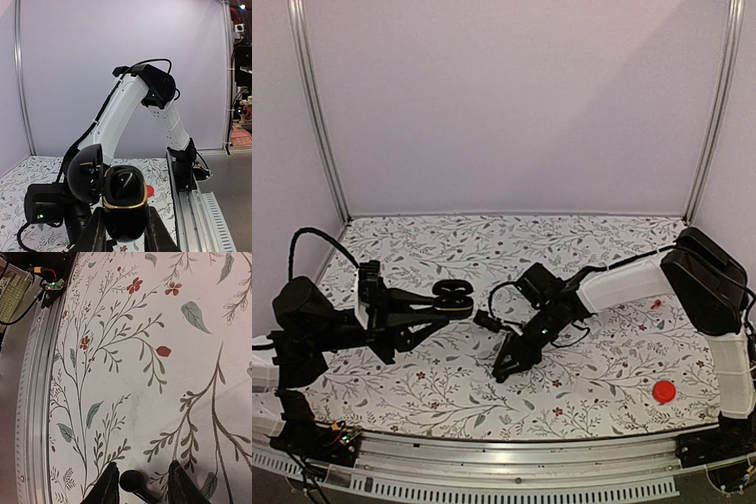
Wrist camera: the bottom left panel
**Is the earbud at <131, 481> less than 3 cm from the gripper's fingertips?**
yes

